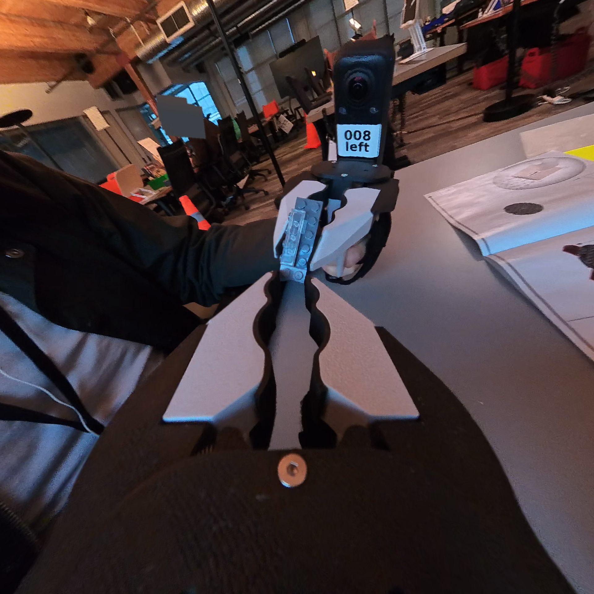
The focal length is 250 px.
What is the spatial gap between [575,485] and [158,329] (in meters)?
0.431

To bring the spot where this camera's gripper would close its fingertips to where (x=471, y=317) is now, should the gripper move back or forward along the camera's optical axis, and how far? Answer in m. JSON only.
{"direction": "forward", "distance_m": 0.067}

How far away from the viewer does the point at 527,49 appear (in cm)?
248.8

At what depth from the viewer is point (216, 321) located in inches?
3.84

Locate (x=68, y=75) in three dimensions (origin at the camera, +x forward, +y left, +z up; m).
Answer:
(4.656, 4.275, 4.136)

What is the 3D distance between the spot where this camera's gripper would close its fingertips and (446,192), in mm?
365

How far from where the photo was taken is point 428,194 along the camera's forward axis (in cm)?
40.6

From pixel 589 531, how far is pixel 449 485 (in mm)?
148

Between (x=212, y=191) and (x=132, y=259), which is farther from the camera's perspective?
(x=212, y=191)

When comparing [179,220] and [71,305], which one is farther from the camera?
[179,220]

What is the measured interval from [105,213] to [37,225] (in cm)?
7.5

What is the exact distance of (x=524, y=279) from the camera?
22.2cm

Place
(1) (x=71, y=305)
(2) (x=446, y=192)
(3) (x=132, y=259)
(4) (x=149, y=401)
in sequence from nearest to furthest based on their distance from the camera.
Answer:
(4) (x=149, y=401) → (1) (x=71, y=305) → (3) (x=132, y=259) → (2) (x=446, y=192)

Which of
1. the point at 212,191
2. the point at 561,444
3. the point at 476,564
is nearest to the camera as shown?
the point at 476,564

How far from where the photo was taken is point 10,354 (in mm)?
234

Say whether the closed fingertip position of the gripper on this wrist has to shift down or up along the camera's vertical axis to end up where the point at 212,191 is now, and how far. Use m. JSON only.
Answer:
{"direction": "up", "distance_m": 1.383}

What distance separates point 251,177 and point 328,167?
4875 mm

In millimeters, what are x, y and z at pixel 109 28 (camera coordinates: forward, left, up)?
(4529, 3416, 4877)

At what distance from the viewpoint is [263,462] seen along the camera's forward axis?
0.051 meters

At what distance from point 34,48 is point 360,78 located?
6542mm

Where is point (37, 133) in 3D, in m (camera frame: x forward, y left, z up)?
(4.289, 4.464, 2.808)

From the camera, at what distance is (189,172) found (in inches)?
94.26

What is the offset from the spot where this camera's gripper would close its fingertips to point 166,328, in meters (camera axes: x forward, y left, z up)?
(0.236, 0.202, -0.063)

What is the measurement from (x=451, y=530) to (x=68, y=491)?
0.377 metres

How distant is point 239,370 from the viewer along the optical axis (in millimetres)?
76

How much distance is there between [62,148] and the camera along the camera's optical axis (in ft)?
14.799

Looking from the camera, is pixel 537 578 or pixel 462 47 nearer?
pixel 537 578
